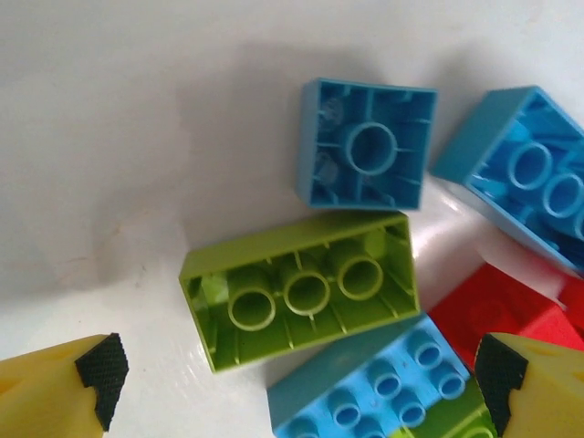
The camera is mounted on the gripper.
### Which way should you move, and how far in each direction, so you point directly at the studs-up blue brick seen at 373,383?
2.4 centimeters right, 2.3 centimeters down

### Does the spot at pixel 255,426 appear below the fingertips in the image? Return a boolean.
True

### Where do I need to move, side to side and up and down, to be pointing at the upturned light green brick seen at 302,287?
0.1 centimeters right, 0.7 centimeters up

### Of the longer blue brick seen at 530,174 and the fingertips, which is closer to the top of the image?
The longer blue brick seen at 530,174

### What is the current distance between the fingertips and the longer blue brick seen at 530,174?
8.3 centimeters

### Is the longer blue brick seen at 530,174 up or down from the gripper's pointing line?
Up

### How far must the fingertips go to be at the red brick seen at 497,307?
7.0 centimeters

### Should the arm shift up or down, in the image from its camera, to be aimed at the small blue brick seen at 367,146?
Up

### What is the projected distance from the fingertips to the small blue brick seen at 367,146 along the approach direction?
2.9 centimeters

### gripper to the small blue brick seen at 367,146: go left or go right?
Right

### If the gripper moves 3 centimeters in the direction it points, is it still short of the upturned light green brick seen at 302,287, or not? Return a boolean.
False

